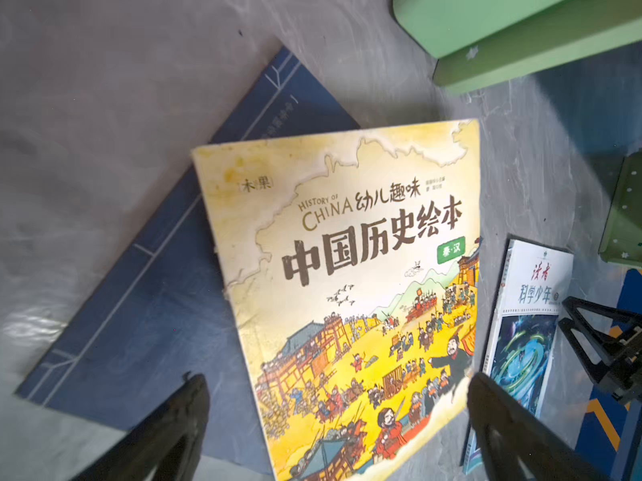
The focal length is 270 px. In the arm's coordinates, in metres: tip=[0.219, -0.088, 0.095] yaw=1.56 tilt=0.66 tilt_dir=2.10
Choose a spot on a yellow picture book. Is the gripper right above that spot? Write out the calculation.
Yellow picture book: at (346, 219)
Going straight down, the gripper lands at: (284, 326)
Error right in the picture ≈ 0.036 m
Error up in the picture ≈ 0.050 m
Picture right, in the arm's axes = (cos(yaw), sin(yaw)) = (cos(1.56), sin(1.56)) = (0.011, 1.000)
Picture up, in the arm's axes = (-sin(yaw), cos(yaw)) = (-1.000, 0.011)
Move = error right × picture right + error up × picture up = 0.036 × (0.011, 1.000) + 0.050 × (-1.000, 0.011) = (-0.050, 0.037) m
New position = tip + move = (0.219, -0.088) + (-0.050, 0.037) = (0.169, -0.051) m
Length of the move = √((-0.050)² + 0.037²) = 0.062 m
Lined up (within 0.02 m)? 0.062 ≥ 0.02, so no
